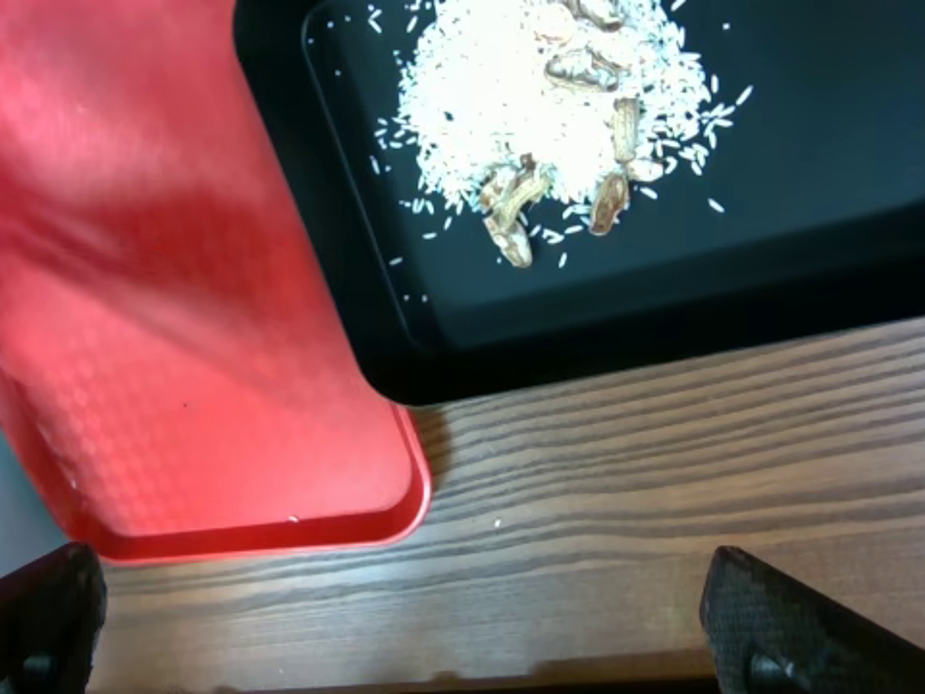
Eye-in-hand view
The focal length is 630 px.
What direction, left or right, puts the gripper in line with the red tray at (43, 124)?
left
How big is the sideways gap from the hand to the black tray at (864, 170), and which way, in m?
right 0.167 meters
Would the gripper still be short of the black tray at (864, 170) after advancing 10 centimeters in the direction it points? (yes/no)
yes
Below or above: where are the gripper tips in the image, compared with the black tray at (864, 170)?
below
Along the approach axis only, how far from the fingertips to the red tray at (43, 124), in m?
0.281 meters
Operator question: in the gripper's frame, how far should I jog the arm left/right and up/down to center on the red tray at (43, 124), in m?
left 0.196 meters, then up 0.041 meters
